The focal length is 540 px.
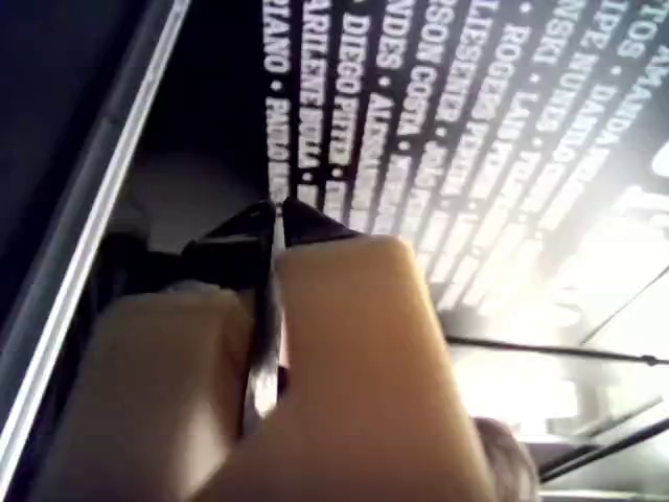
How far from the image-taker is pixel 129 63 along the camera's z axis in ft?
1.289
